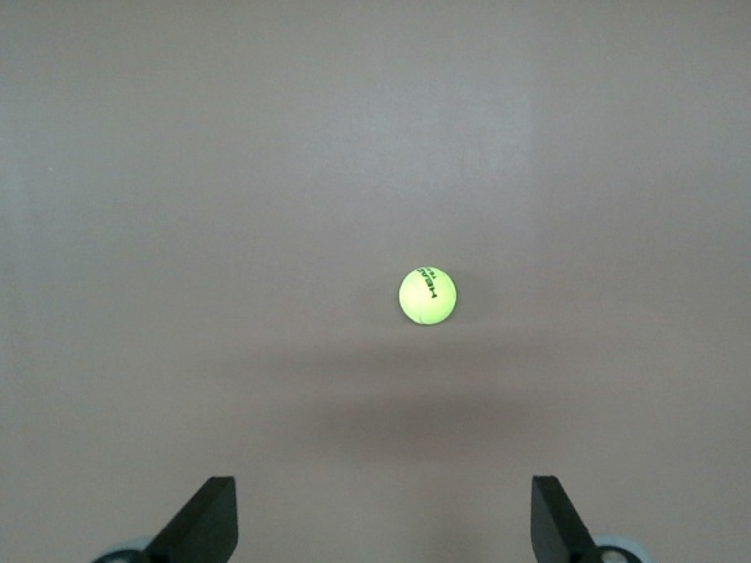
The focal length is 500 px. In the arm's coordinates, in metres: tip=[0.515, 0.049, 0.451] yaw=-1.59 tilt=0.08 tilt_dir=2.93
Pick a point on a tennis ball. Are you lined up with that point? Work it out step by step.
Tennis ball: at (427, 291)
Where the gripper would land: (414, 292)
Error right in the image ≈ 0.014 m
Error up in the image ≈ 0.001 m
Image right, in the arm's axes = (cos(yaw), sin(yaw)) = (cos(-1.59), sin(-1.59)) = (-0.019, -1.000)
Image up, in the arm's axes = (-sin(yaw), cos(yaw)) = (1.000, -0.019)
Move = error right * image right + error up * image up = 0.014 * (-0.019, -1.000) + 0.001 * (1.000, -0.019) = (0.001, -0.014) m
New position = tip + move = (0.515, 0.049) + (0.001, -0.014) = (0.516, 0.035) m
Distance to move = sqrt(0.001^2 + (-0.014)^2) = 0.014 m
Lined up (within 0.02 m)? 0.014 < 0.02, so yes
